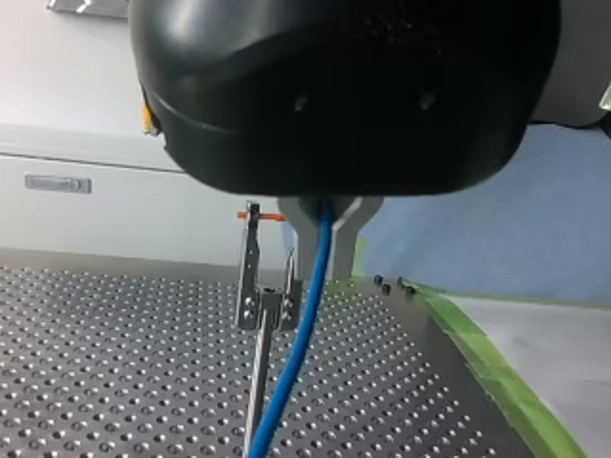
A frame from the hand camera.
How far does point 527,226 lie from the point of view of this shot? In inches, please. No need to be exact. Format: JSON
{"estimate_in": 38}
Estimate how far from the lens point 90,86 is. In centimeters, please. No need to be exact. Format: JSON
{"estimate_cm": 126}
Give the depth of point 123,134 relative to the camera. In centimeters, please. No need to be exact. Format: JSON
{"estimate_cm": 127}
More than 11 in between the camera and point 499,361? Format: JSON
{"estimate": true}
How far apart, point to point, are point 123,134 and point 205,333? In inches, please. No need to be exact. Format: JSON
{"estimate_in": 35}
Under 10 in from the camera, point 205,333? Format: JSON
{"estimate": false}
